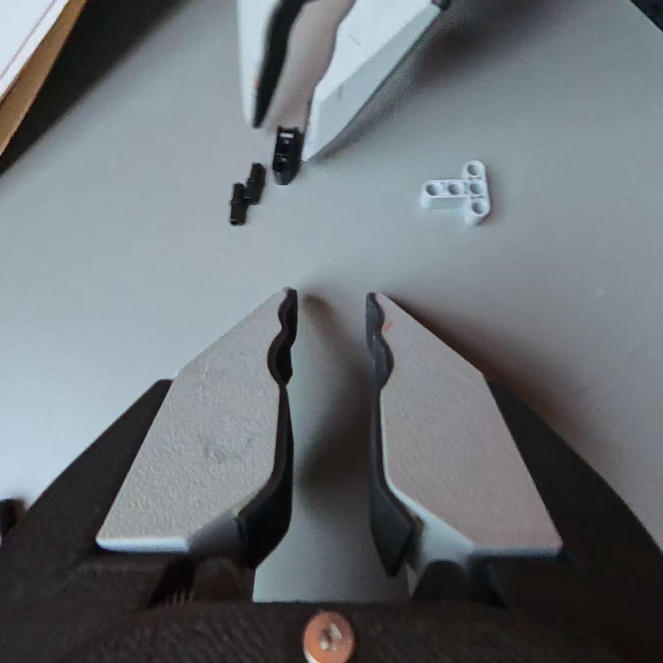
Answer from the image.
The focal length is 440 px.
Given the point at 67,17 and the point at 470,572, return the one farther from the camera.
(A) the point at 470,572
(B) the point at 67,17
Answer: B
Estimate how far from the lens the point at 107,79 is.
(A) 0.126 m
(B) 0.186 m
(C) 0.274 m
Answer: B
which is deeper the point at 626,128 or the point at 142,434
(A) the point at 142,434
(B) the point at 626,128
Answer: B
Guess how far the point at 254,454 is from the lens.
(A) 0.781 m
(B) 0.361 m
(C) 0.077 m
(D) 0.167 m
Answer: C
distance camera the point at 29,512
(A) 0.067 m
(B) 0.143 m
Answer: A
What's the straight distance from the point at 29,512 over to the point at 470,572?
(A) 0.124 m
(B) 0.068 m
(C) 0.037 m
(D) 0.227 m
Answer: B
